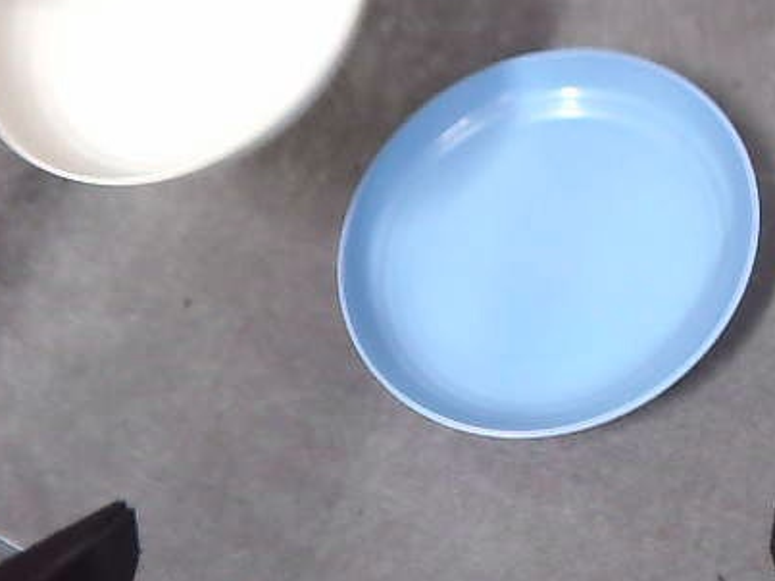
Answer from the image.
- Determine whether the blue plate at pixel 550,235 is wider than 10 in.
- No.
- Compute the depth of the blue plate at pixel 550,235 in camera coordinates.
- Approximately 419 mm.
